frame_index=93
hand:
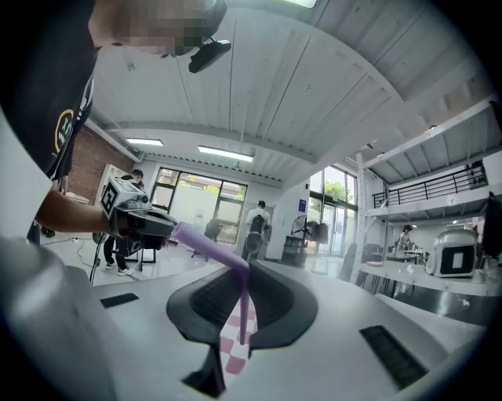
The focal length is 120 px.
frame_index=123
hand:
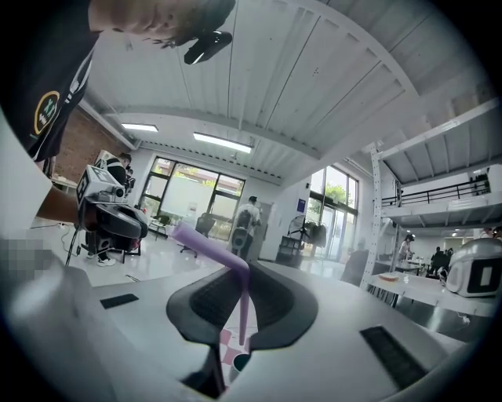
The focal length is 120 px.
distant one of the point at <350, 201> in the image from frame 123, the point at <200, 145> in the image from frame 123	point at <350, 201> in the image from frame 123
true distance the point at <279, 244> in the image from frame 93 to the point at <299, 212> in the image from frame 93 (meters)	1.34
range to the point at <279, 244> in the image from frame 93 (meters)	3.65
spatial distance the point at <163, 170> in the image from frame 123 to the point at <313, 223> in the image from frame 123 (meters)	5.73
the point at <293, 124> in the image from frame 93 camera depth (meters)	1.71
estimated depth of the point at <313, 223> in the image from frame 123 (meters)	3.94
